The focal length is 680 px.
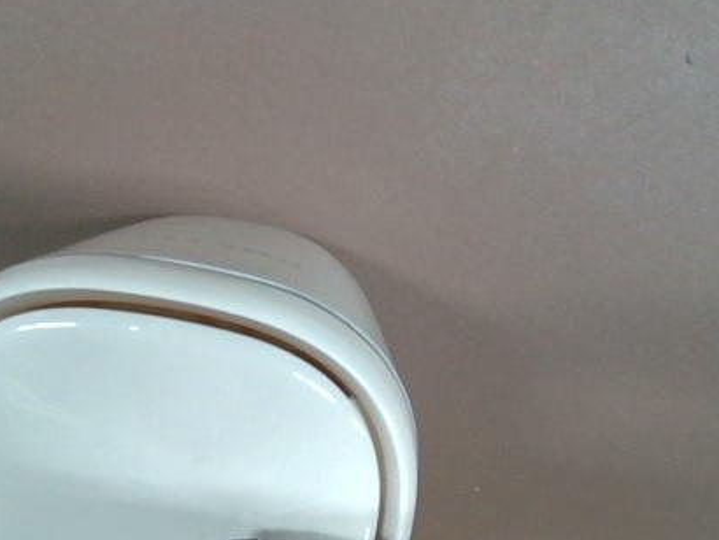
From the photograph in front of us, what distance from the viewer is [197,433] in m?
0.148

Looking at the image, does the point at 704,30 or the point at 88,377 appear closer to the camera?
the point at 88,377

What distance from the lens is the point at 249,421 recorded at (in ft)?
0.486

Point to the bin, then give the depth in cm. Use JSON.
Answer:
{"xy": [160, 454], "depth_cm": 14.8}

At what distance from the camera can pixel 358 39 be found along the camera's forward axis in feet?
0.870

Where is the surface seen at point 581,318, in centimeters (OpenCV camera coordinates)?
(9.3, 2.1, 29.2)

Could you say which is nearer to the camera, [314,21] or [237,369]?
[237,369]

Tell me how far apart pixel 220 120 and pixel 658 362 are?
0.210 metres

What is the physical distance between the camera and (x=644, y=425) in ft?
0.995

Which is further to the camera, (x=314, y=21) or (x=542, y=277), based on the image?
(x=542, y=277)

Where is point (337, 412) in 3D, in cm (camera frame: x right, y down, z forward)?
(-0.5, 3.2, 15.0)

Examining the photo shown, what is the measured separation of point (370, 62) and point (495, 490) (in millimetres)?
194

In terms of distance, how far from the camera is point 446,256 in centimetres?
28.4

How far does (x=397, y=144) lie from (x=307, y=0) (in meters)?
0.063

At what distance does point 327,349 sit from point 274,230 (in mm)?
121

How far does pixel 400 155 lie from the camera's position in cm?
27.5

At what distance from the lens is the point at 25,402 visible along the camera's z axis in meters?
0.146

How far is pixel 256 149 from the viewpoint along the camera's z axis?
0.272 meters
